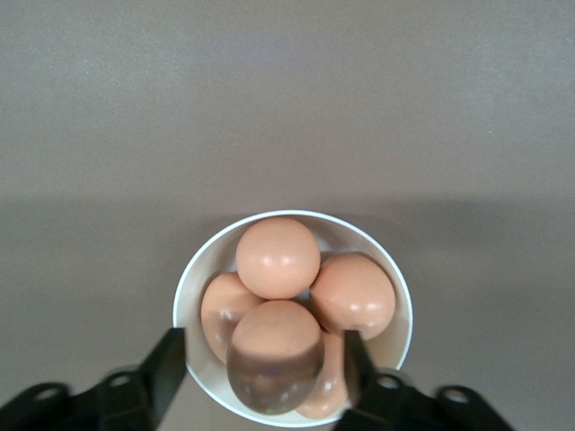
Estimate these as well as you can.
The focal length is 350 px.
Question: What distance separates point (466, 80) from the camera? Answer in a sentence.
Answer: From where the picture was taken, point (466, 80) is about 7.3 inches away.

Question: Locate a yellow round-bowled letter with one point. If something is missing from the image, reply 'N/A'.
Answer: N/A

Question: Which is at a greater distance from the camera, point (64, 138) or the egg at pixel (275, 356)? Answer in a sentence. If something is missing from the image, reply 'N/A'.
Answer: In terms of distance to the camera, between point (64, 138) and the egg at pixel (275, 356) the larger belongs to point (64, 138).

